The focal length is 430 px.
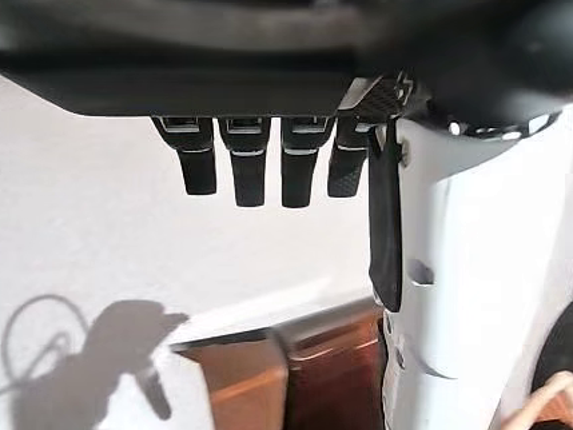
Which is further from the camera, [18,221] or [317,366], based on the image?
[18,221]

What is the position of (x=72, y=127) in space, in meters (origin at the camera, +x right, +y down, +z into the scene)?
(-0.331, -0.135, 0.672)

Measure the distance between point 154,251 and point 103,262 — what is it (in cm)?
7.3

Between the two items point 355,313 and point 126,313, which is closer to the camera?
point 355,313

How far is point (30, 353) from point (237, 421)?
0.281 meters

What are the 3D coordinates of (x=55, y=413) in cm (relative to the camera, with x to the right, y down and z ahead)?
(-27.4, 23.6, 50.2)

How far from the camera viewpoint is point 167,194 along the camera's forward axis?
69.8cm

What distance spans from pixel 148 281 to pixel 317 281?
0.947ft

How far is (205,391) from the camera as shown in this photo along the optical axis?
0.593 m

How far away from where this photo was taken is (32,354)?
1.695 ft

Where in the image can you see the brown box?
[319, 425]

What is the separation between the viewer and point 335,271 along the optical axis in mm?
786

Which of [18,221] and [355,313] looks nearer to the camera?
[355,313]

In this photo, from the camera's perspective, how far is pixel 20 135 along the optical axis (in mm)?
630

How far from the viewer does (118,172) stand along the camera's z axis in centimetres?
67.4

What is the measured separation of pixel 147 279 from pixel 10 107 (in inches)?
12.89

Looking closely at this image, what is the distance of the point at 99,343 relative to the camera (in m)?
0.557

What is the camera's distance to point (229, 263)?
698mm
